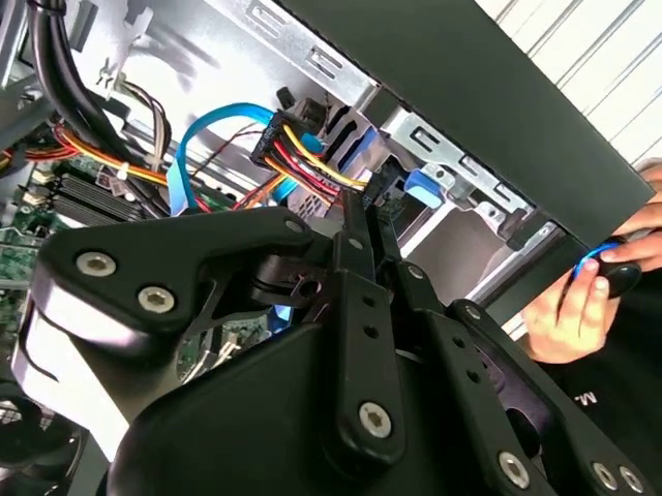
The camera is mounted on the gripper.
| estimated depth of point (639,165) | 375 millimetres. |
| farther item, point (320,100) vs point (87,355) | Point (320,100). |
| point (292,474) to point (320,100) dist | 284 millimetres. |
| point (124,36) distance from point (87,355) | 208 millimetres. |
